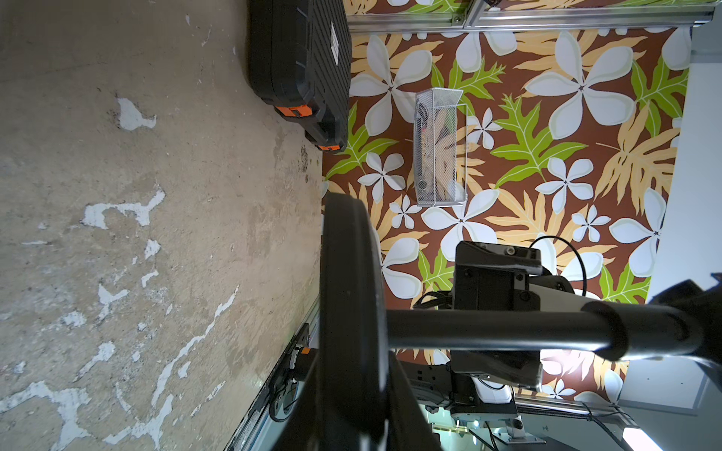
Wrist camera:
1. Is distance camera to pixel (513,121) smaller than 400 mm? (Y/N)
N
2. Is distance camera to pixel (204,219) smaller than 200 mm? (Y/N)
N
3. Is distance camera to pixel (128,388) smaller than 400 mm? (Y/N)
Y
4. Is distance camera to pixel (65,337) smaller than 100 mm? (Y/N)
N
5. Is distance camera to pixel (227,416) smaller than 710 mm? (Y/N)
Y
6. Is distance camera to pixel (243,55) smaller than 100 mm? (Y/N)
N
